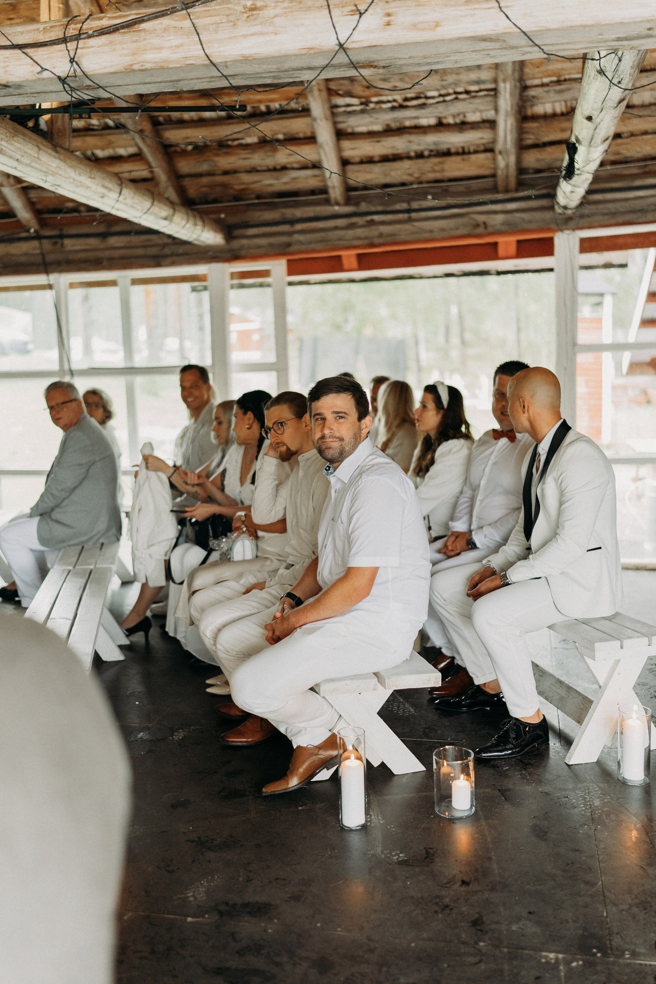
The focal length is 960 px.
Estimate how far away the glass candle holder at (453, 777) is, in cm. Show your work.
Edges: (453, 745), (452, 818)
Real size ≈ 20.6 cm
Apparent size = sqrt((453 - 452)^2 + (818 - 745)^2) = 73 px
Distance from the camera = focal length * real size / apparent size = 960 * 20.6 / 73 = 270.9 cm
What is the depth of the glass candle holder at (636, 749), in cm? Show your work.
Edges: (634, 704), (632, 785)
Real size ≈ 24.0 cm
Apparent size = sqrt((634 - 632)^2 + (785 - 704)^2) = 81 px
Distance from the camera = focal length * real size / apparent size = 960 * 24.0 / 81 = 284.4 cm
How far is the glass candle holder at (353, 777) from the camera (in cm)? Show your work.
Edges: (350, 726), (353, 829)
Real size ≈ 28.4 cm
Apparent size = sqrt((353 - 350)^2 + (829 - 726)^2) = 103 px
Distance from the camera = focal length * real size / apparent size = 960 * 28.4 / 103 = 264.7 cm
